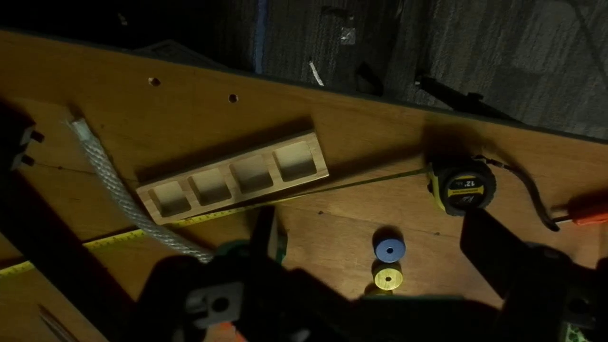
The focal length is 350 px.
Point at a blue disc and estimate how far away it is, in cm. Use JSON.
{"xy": [389, 251], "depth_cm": 42.5}
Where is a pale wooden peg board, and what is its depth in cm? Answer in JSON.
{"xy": [283, 164], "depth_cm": 38.5}
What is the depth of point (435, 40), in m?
1.150
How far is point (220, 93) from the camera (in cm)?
35.8
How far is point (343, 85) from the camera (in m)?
1.221
